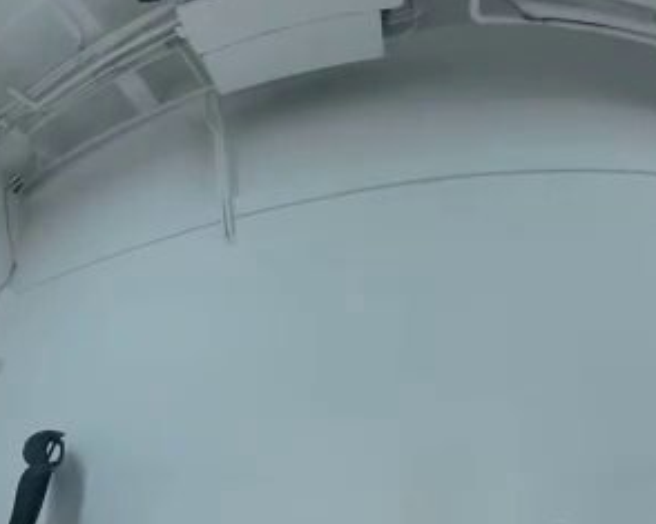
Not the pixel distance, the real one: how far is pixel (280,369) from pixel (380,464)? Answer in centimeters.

47.9

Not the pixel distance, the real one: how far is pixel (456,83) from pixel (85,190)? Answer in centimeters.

224.3

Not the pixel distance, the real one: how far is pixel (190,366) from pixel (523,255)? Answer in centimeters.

133.4

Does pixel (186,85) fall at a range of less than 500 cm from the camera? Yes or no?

yes

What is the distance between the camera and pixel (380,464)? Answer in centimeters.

93.5

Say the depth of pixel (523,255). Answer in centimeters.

124.5

